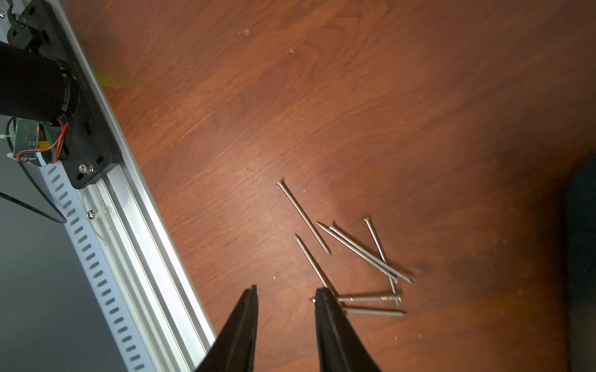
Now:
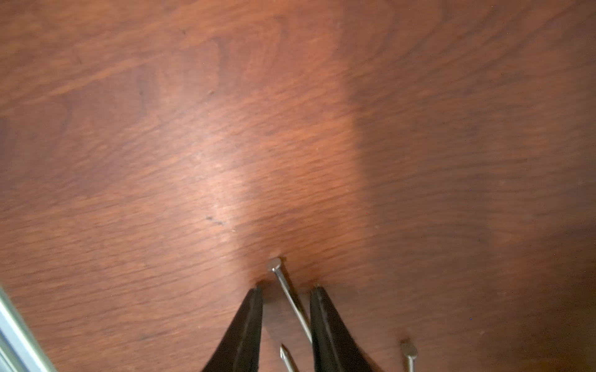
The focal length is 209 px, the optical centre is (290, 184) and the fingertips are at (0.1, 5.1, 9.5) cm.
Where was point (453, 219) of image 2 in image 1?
[362, 135]
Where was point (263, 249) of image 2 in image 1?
[274, 177]
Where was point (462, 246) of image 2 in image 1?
[373, 148]
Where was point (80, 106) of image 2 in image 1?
[195, 135]
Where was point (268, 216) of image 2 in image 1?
[272, 160]
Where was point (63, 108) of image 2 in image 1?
[189, 138]
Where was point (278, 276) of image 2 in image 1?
[283, 189]
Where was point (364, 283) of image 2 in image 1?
[328, 184]
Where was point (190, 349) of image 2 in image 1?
[249, 247]
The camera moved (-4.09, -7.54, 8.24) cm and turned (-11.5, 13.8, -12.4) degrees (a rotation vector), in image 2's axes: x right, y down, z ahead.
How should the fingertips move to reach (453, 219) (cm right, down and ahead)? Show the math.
Same point in image 1: (362, 135)
Lens distortion: small
Corrected for the turn = (362, 135) rotated by (11.5, -13.8, 12.4) degrees = (325, 104)
Shift in x = 325 - 453 = -128 px
Pixels from centre = 325 - 290 = 35 px
Depth = (focal length · move right - pixels from centre · move ahead) / shift = (209 · (-4.09) - 35 · 8.24) / (-128) = (-854.81 - 288.4) / (-128) = -1143.21 / (-128) = 8.9 cm
Right of the camera = (x - centre x) · depth / focal length = (453 - 290) · 8.9 / 209 = 6.9 cm
Down from the camera = (y - centre y) · depth / focal length = (219 - 184) · 8.9 / 209 = 1.5 cm
Offset = (right, down, depth) - fingertips = (6.9, 1.5, 8.9) - (0.1, 5.1, 9.5) = (6.8, -3.6, -0.6) cm
If I closed now, would that point be between the fingertips? no
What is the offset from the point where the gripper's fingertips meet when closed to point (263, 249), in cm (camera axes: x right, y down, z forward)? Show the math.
Same point in image 1: (274, 177)
Lens distortion: small
Corrected for the turn = (274, 177) rotated by (11.5, -13.8, 12.4) degrees = (227, 124)
Shift in y = 124 - 249 = -125 px
Pixels from centre = 124 - 184 = -60 px
Depth = (focal length · move down - pixels from centre · move ahead) / shift = (209 · (-7.54) - (-60) · 8.24) / (-125) = (-1575.86 - (-494.4)) / (-125) = -1081.46 / (-125) = 8.7 cm
Right of the camera ≈ -1.1 cm
Down from the camera ≈ 2.5 cm
Offset = (right, down, depth) - fingertips = (-1.1, 2.5, 8.7) - (0.1, 5.1, 9.5) = (-1.2, -2.6, -0.8) cm
If I closed now, would that point be between the fingertips? no
